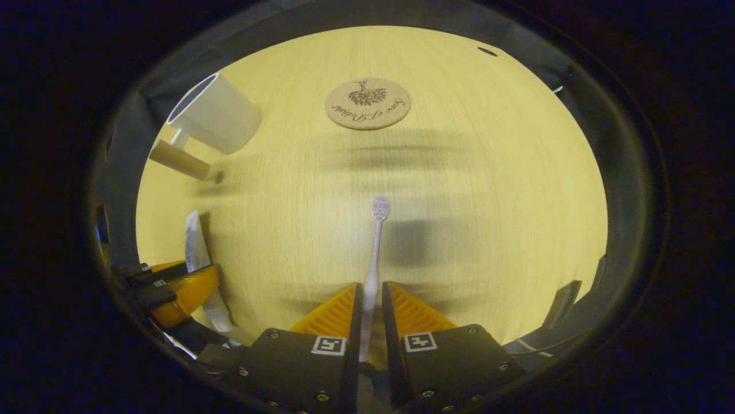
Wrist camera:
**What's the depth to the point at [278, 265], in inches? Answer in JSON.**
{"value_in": 6.1}

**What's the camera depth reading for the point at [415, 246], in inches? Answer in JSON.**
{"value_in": 5.9}

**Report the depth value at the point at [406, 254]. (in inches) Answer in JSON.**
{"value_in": 5.9}

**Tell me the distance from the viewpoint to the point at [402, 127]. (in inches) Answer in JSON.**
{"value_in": 6.5}

